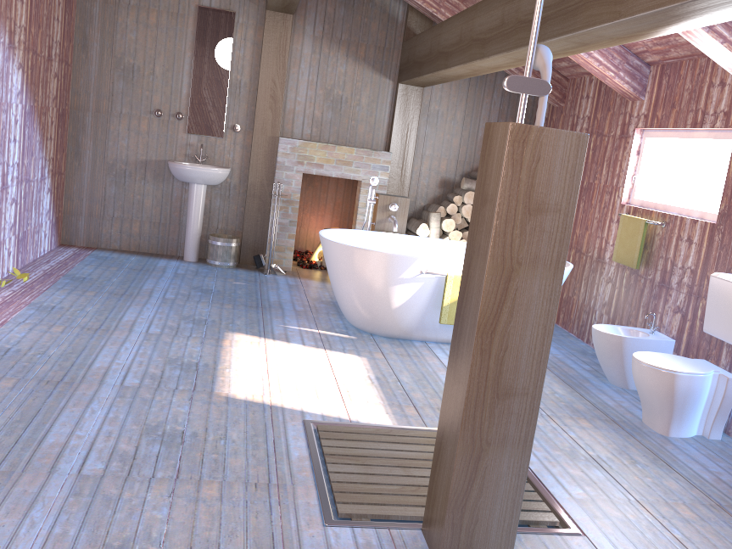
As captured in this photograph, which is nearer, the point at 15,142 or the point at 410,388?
the point at 410,388

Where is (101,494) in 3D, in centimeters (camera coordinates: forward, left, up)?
(271, 95, -79)

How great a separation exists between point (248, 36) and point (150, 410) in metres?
4.75

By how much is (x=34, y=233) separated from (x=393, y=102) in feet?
11.8

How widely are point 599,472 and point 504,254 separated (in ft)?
5.49

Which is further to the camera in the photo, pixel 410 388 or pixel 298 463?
pixel 410 388

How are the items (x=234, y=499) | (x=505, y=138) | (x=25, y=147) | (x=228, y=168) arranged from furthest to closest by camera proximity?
(x=228, y=168) → (x=25, y=147) → (x=234, y=499) → (x=505, y=138)

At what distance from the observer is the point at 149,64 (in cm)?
719

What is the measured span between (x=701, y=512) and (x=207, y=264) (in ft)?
17.0

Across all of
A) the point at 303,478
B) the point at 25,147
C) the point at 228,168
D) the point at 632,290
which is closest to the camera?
the point at 303,478

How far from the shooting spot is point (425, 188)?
783cm

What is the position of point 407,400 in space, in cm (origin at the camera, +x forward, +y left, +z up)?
(416, -23, -69)

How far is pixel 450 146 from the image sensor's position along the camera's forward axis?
7.78m

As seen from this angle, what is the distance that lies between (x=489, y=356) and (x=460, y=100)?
18.8ft

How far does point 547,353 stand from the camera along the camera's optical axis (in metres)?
2.41

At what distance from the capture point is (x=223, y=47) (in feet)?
23.7

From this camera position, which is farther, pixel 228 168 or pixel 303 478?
pixel 228 168

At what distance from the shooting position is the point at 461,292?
8.40 ft

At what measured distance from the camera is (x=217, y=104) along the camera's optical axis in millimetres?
7323

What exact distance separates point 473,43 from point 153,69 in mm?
3510

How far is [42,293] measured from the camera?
5.41 metres

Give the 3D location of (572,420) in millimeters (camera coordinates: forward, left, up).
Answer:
(4178, -1152, -815)

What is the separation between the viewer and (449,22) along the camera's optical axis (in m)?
5.73
